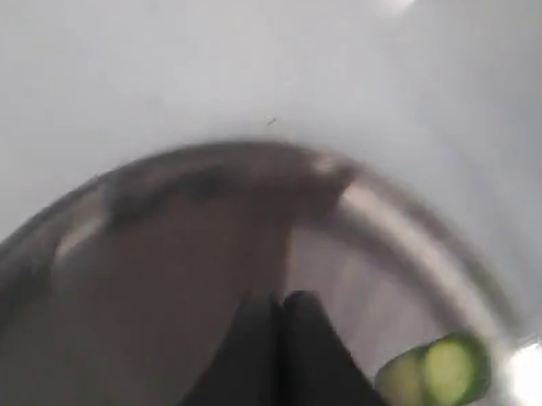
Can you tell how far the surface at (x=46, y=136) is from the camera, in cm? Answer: I'd estimate 22.5 cm.
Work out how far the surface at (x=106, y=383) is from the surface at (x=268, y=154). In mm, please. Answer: About 99 mm, straight-line.
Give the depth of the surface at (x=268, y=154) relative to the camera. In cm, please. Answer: About 25.5 cm.
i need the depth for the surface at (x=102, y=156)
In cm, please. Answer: Somewhere near 23.2 cm.
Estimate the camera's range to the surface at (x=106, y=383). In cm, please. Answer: The depth is 20.8 cm.
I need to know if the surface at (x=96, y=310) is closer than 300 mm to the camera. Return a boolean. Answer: True
